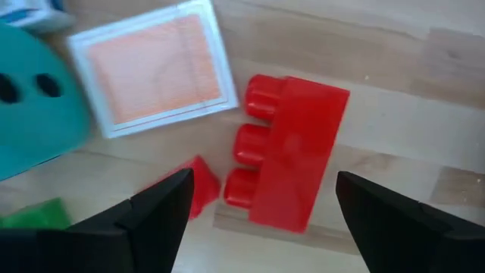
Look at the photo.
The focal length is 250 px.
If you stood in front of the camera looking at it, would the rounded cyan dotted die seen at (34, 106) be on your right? yes
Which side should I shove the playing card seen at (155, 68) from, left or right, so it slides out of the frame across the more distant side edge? left
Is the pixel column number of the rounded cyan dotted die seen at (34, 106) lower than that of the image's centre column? yes
